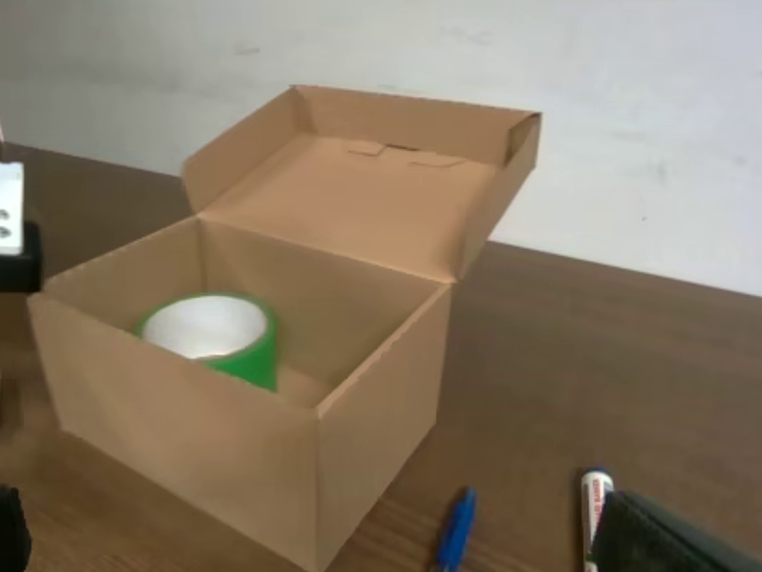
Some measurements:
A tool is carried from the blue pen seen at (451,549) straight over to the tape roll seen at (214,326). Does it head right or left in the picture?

Left

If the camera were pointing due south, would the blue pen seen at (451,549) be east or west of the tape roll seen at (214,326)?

West

